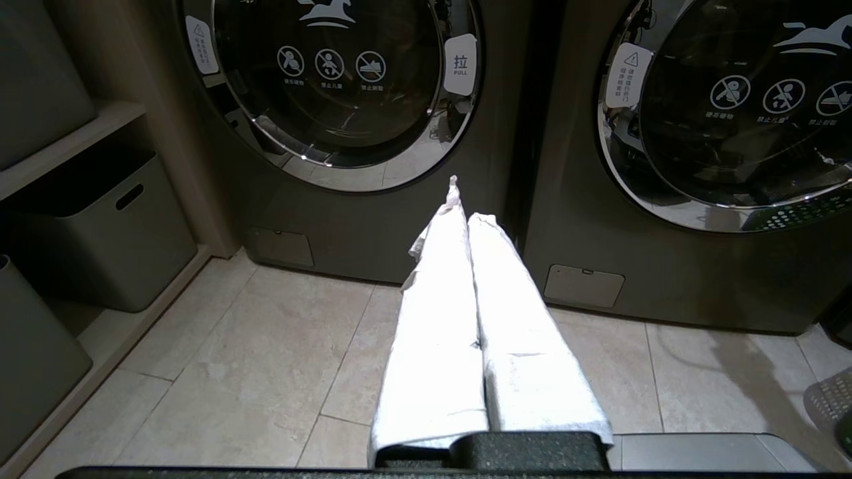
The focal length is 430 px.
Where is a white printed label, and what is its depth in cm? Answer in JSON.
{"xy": [628, 68], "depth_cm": 68.0}
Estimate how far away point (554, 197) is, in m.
0.870
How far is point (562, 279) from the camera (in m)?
0.996
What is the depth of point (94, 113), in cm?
86.7
